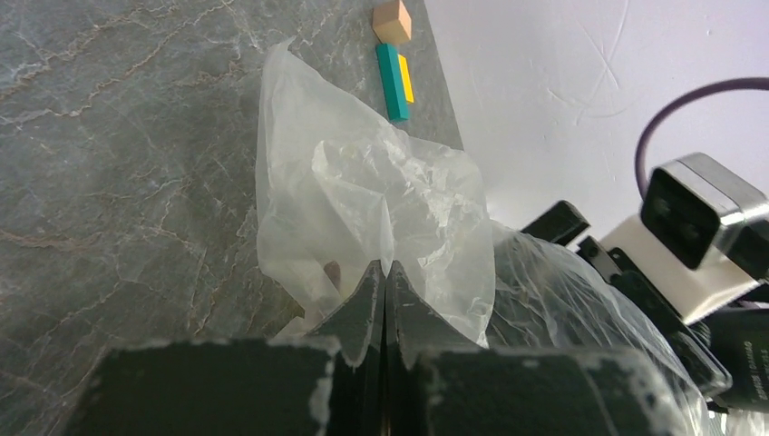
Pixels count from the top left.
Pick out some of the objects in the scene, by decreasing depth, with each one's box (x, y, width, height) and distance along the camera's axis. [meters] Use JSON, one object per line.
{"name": "teal rectangular block", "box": [376, 44, 33, 78], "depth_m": 0.397}
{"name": "wooden cube", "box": [373, 0, 39, 45], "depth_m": 0.385}

